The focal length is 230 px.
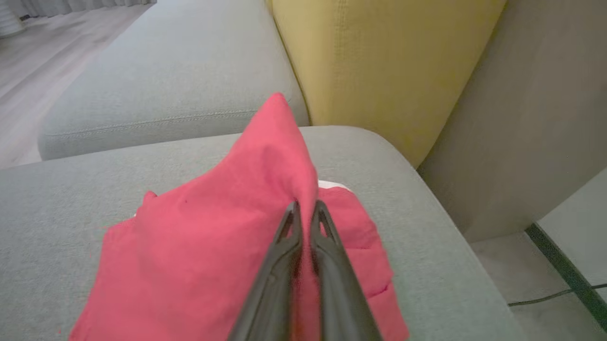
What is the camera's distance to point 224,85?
0.488 metres

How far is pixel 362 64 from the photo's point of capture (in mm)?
378

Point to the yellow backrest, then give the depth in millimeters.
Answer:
(379, 61), 377 millimeters

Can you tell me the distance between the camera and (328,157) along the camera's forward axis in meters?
0.322

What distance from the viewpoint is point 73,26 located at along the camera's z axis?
2211 mm

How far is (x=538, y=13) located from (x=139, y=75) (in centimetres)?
72.3

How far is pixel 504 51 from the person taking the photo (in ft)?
1.188

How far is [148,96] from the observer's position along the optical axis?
45.9cm

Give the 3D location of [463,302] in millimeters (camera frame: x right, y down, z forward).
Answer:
(135, 97, 194)

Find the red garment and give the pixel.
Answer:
(199, 246)

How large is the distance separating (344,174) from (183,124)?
1.087 ft

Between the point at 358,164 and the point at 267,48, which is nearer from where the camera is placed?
the point at 358,164

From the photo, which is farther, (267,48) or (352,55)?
(267,48)

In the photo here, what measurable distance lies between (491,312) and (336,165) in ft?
0.703

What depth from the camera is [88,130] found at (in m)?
0.422

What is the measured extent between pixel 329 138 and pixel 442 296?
25.0 cm

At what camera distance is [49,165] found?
1.020ft

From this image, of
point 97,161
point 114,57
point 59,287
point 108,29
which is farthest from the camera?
point 108,29

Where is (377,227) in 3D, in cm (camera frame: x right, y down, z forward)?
(7.6, 3.9, 24.0)
